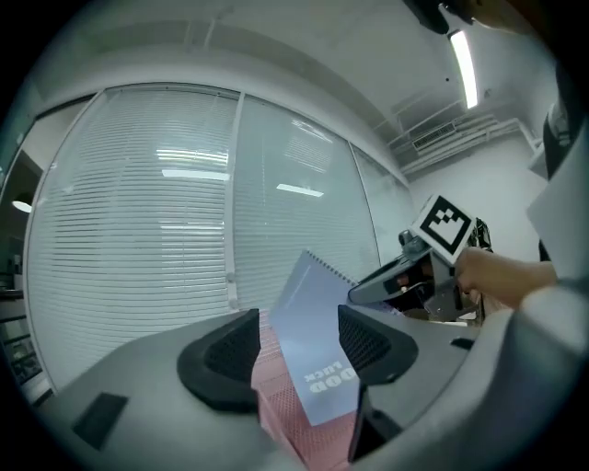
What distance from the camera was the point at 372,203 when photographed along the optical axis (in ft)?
3.743

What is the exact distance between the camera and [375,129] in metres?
1.827

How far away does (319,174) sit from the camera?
854 mm

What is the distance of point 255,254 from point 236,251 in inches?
3.06

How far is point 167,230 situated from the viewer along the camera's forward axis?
15.37 inches

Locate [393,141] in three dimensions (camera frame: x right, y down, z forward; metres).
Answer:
(1.760, -1.709, 1.911)

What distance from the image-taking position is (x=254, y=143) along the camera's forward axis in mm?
648

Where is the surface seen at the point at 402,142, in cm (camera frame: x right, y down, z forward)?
(196.7, -172.9, 189.2)

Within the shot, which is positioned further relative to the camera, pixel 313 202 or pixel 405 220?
pixel 405 220

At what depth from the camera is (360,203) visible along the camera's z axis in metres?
1.028

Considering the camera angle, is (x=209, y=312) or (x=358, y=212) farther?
(x=358, y=212)

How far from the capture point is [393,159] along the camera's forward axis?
203.5 cm

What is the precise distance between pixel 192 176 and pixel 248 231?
33.4 centimetres

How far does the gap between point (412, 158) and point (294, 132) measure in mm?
2582

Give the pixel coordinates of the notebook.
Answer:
(317, 354)

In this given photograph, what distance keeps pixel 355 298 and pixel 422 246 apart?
12.3cm

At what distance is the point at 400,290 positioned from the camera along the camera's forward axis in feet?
0.494

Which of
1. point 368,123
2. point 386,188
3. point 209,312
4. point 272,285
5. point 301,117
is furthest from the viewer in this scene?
point 368,123

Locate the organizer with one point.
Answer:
(286, 419)
